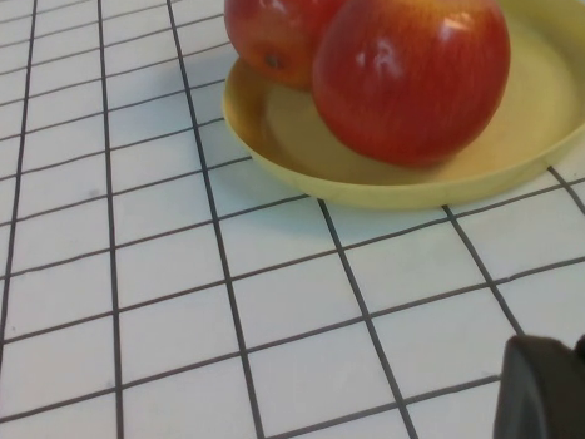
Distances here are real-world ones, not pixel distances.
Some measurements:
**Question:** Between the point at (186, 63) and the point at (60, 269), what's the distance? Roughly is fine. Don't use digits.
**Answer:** seven inches

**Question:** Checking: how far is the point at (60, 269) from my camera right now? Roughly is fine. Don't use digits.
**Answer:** thirteen inches

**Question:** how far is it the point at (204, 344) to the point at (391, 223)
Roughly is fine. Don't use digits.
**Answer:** four inches

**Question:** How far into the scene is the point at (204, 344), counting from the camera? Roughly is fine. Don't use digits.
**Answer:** eleven inches

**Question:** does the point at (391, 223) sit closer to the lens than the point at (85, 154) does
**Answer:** yes

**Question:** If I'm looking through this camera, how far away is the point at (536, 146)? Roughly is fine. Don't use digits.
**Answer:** thirteen inches

